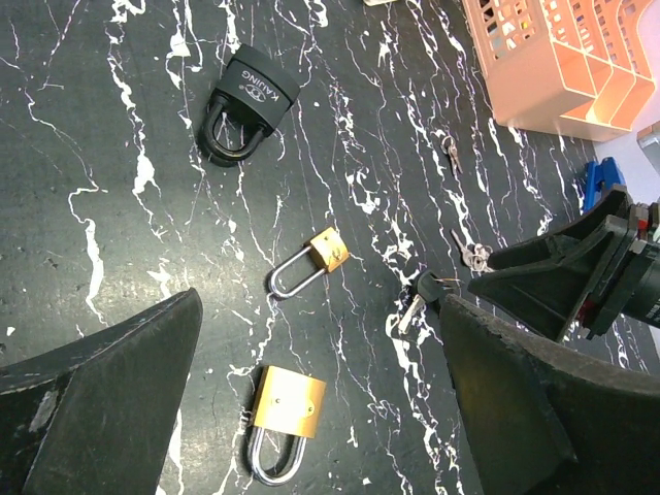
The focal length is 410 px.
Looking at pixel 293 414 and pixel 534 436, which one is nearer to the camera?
pixel 534 436

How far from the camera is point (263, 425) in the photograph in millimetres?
259

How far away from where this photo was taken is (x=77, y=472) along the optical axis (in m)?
0.077

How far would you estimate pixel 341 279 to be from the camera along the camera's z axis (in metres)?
0.336

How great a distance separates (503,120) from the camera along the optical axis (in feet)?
1.702

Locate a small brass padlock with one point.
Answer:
[309,263]

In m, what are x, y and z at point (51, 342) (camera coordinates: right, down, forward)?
(-0.150, 0.051, 0.221)

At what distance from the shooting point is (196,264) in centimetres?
27.4

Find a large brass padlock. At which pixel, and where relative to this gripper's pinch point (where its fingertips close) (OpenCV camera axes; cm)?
(284, 418), offset (-2.3, 9.2, 11.6)

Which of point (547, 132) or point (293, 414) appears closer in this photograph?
point (293, 414)

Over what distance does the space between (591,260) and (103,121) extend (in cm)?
33.7

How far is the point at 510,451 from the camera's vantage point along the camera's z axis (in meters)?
0.091

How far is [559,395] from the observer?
0.238 ft

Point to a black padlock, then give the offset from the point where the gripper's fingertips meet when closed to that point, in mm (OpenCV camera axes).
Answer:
(242, 103), offset (-56, -126, 145)

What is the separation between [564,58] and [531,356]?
21.89 inches

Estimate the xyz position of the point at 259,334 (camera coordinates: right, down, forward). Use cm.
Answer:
(-4.5, 6.0, 28.7)

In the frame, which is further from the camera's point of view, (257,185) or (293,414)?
(257,185)

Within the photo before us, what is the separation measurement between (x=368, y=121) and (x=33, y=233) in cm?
29.3

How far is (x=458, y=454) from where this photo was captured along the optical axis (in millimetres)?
363

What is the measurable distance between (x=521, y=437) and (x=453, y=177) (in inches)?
15.53
